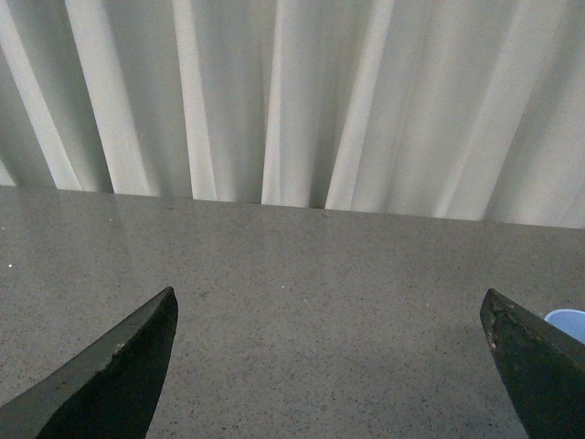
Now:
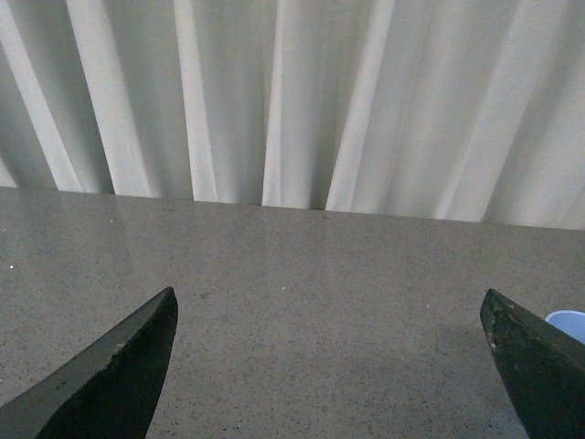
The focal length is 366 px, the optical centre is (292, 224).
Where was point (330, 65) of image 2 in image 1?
[329, 63]
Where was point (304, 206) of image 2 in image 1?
[304, 204]
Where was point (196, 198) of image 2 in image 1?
[195, 197]
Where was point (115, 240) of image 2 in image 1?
[114, 239]
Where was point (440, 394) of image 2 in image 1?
[439, 393]
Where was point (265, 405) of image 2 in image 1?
[264, 404]
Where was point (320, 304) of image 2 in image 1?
[319, 302]
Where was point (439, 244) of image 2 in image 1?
[438, 243]
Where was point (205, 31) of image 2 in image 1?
[204, 29]
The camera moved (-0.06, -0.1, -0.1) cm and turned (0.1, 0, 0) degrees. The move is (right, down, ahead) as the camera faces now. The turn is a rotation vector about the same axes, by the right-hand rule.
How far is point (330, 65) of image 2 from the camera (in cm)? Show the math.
Same point in image 1: (329, 63)
Lens distortion: small
Without the rotation = (329, 63) rotated by (-0.1, 0, 0) degrees = (329, 64)
Parallax in x = 329 - 330 = -1 px, too small to triangulate
Depth ≈ 55.4 cm
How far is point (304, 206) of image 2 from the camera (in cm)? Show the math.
Same point in image 1: (304, 204)
Lens distortion: small
Without the rotation = (304, 204) rotated by (-0.1, 0, 0) degrees = (304, 205)
Parallax in y = 205 - 206 = -1 px, too small to triangulate
Depth ≈ 67.8 cm
